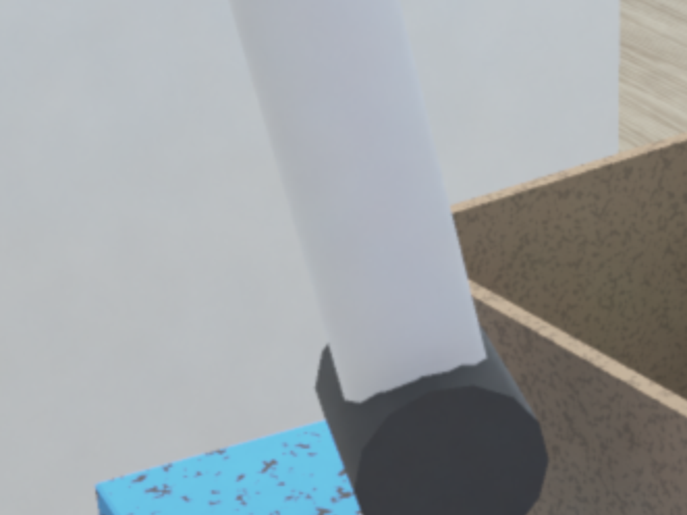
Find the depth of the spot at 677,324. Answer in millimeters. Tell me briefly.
The spot at 677,324 sits 969 mm from the camera.

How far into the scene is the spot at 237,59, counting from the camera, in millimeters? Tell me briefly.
Looking through the camera, the spot at 237,59 is about 1271 mm away.

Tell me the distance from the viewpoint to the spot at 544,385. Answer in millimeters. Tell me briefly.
The distance between the lens and the spot at 544,385 is 739 mm.

